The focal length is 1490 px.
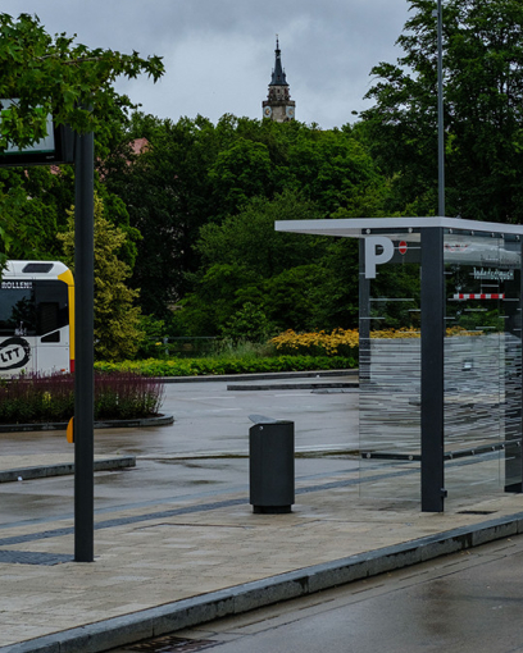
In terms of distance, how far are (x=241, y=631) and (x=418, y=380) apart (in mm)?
4948

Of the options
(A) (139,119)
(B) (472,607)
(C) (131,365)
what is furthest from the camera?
(C) (131,365)

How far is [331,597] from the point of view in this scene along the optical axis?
9432 millimetres

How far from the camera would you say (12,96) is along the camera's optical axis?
10.0 metres

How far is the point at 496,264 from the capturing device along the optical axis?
1379 centimetres

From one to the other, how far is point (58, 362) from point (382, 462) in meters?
23.9

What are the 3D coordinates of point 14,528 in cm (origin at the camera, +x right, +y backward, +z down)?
(-204, -1238, 167)

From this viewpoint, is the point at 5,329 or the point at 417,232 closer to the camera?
the point at 417,232

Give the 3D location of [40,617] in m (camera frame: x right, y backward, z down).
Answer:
(-1.22, -8.25, 1.60)

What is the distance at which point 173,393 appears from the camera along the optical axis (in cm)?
3774

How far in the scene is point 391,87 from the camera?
59.2m

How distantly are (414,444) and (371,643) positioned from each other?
526 cm

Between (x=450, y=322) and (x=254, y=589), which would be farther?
(x=450, y=322)

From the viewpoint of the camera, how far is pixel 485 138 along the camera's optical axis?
5777cm

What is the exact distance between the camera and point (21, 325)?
3573 cm

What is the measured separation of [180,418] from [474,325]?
1564 cm

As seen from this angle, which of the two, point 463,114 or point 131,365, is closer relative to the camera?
point 131,365

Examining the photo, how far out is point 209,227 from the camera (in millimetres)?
67259

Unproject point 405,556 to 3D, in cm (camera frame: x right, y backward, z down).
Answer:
(103, -1068, 164)

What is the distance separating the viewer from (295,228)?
41.7 feet

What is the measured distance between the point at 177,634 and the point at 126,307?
45.6 m

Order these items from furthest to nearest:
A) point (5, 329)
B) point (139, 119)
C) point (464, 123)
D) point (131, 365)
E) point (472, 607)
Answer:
point (464, 123), point (131, 365), point (5, 329), point (139, 119), point (472, 607)

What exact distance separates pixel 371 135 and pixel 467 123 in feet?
12.7
